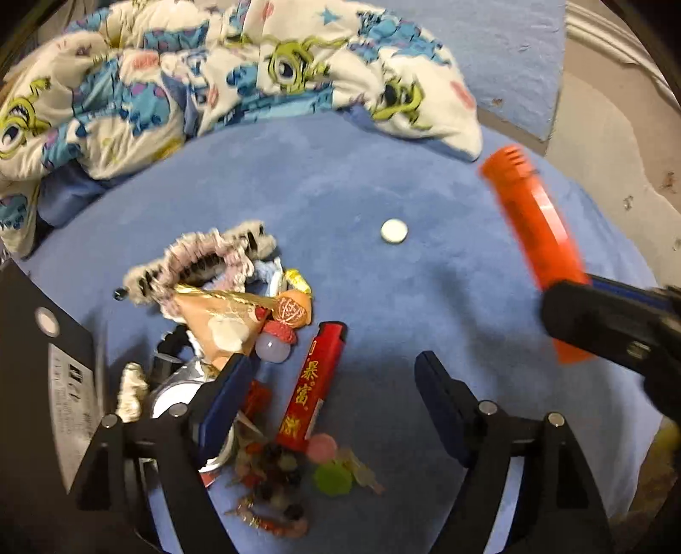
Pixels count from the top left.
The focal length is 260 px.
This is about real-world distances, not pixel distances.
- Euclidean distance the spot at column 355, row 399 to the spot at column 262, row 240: 12.5cm
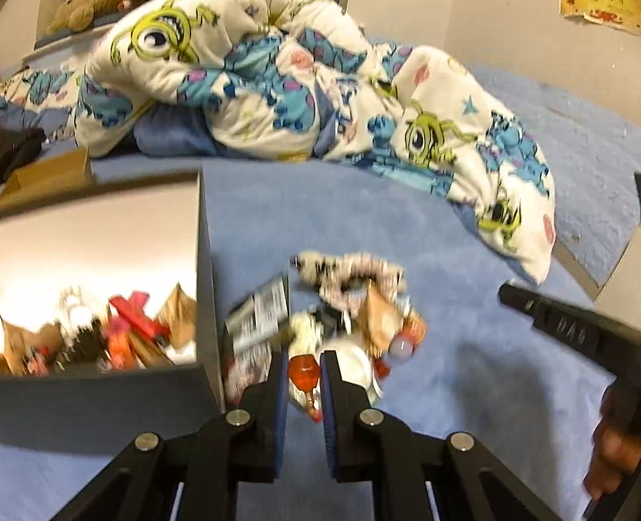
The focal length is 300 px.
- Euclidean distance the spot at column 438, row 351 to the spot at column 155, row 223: 30.7cm
